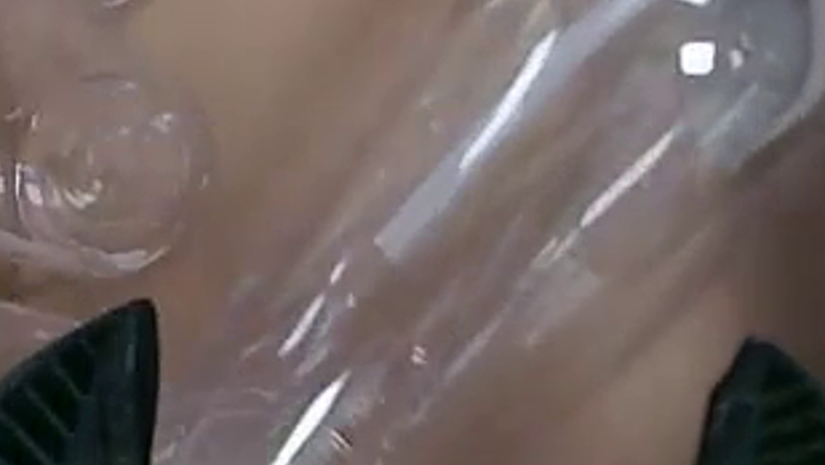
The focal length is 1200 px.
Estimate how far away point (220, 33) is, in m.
0.215
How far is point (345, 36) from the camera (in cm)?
20.5
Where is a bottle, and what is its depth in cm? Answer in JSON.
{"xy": [351, 338], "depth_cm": 19.2}
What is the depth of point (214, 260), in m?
0.205
